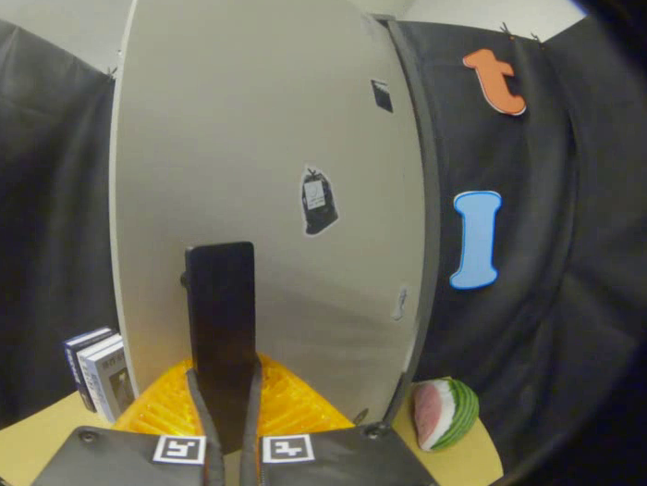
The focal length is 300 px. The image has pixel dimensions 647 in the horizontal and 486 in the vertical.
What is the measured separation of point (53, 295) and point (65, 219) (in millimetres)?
293

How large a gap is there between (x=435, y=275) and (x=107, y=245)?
1.035 meters

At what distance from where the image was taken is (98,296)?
2.728 feet

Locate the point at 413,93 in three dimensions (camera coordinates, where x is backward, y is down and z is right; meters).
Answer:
(-0.355, -0.224, 0.138)

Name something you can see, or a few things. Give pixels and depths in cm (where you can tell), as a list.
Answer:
- tan tabletop [25, 442]
- small dark sticker [318, 201]
- shoe cabinet [264, 118]
- watermelon slice [442, 414]: 57.9 cm

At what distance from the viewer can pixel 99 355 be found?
0.494 meters

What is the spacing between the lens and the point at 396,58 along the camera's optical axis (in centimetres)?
34.3

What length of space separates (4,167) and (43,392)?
82.6 cm

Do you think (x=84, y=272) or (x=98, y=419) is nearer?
(x=98, y=419)

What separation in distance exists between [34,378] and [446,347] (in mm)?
1318

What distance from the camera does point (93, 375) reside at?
472mm

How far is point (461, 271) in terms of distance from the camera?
84.3 cm

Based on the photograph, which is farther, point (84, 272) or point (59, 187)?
point (84, 272)

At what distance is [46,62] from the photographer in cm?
48.6

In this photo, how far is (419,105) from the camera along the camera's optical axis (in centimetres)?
35.7

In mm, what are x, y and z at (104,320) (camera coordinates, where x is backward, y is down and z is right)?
(-851, 342, -761)

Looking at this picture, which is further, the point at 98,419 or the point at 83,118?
the point at 83,118

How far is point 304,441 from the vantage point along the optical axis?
0.069m
